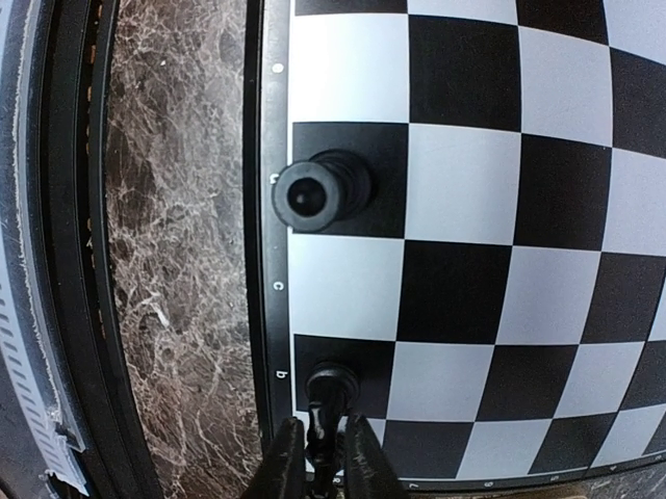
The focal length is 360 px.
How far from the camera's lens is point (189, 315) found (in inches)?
5.26

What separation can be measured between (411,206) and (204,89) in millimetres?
81

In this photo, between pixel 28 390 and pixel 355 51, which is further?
pixel 28 390

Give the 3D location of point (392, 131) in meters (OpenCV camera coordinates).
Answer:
(0.018, -0.031, 0.089)

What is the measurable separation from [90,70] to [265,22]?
9.4cm

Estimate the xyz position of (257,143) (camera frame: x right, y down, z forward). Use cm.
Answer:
(-1.9, -3.0, 9.6)

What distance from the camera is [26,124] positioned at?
0.125 metres

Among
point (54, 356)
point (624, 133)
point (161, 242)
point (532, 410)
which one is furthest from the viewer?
point (54, 356)

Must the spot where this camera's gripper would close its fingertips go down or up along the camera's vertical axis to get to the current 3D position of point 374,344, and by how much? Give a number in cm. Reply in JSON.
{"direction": "up", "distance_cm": 2.3}

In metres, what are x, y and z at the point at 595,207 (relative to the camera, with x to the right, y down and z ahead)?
(0.080, -0.013, 0.083)

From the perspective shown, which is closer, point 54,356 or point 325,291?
point 325,291

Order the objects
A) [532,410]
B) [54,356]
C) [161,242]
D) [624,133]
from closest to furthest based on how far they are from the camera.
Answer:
[624,133] < [532,410] < [161,242] < [54,356]

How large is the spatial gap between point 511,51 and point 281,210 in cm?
7.8

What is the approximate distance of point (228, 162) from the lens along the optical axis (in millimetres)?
116

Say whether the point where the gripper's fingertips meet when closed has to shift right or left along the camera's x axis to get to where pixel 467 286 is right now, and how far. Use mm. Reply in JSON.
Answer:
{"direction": "right", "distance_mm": 41}

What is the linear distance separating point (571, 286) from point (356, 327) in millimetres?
68

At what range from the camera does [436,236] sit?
9.4 centimetres

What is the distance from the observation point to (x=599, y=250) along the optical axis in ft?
0.282

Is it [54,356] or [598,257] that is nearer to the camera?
[598,257]

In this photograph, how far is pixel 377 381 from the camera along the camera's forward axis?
108 millimetres

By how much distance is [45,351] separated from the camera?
0.504ft

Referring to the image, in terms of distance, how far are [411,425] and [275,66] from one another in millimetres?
122

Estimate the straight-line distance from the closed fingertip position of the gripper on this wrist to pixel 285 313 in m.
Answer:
0.038

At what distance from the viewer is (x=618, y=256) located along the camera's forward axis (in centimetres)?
8.5

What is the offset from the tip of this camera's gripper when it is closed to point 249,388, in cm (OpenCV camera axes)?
(-3.1, 0.5, 4.4)

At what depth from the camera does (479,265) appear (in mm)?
94

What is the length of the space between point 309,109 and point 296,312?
59 millimetres
